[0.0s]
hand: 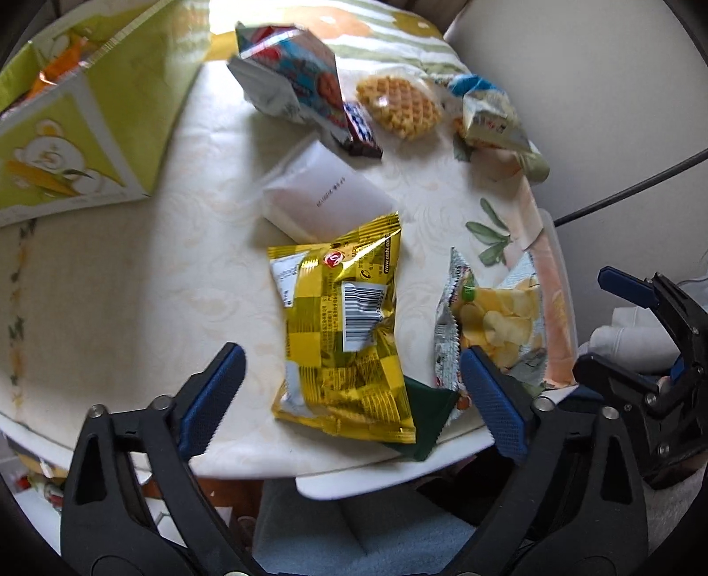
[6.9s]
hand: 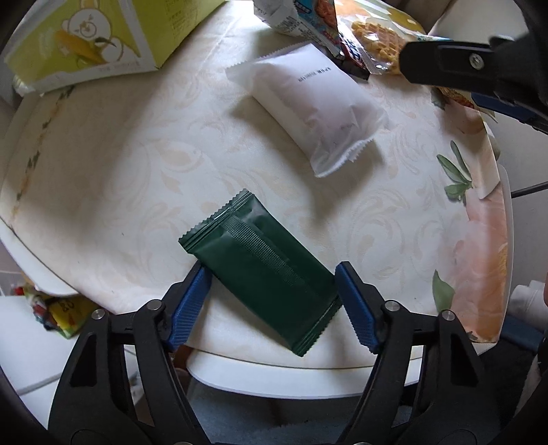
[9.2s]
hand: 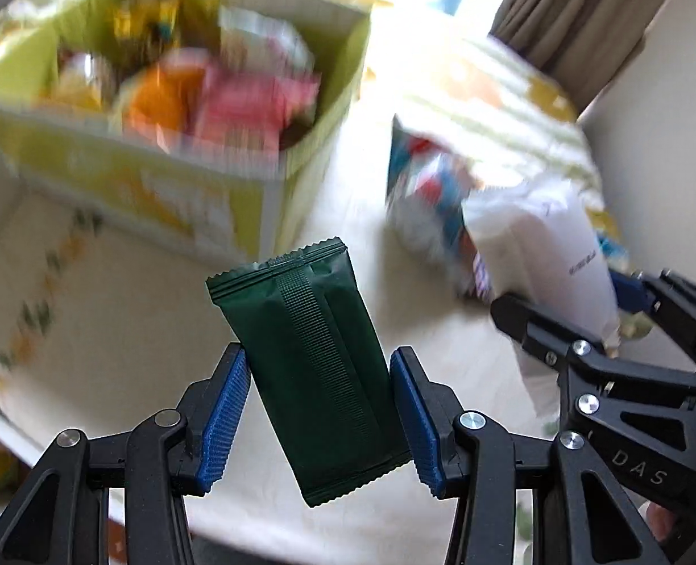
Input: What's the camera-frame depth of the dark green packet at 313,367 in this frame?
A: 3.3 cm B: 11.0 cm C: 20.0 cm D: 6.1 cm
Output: B
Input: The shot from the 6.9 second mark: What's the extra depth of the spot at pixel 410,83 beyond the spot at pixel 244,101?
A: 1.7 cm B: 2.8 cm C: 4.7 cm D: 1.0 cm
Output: B
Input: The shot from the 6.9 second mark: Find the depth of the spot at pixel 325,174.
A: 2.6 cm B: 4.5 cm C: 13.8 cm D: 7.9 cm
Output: C
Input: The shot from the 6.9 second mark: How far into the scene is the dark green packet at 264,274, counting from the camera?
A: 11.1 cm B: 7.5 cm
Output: A
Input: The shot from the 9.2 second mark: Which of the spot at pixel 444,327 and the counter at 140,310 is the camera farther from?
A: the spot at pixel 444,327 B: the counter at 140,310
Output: A
